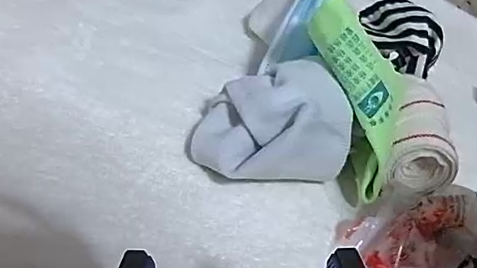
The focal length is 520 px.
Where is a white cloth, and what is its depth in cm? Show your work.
Location: (272, 126)
Endpoints: (202, 117), (351, 121)
Size in pixels = sqrt((351 - 202)^2 + (121 - 117)^2) = 149 px
Real size ≈ 6.7 cm
Depth = focal length * real size / size in pixels = 520 * 6.7 / 149 = 23.4 cm
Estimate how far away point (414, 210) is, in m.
0.23
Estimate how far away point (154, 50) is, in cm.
29.1
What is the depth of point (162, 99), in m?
0.26
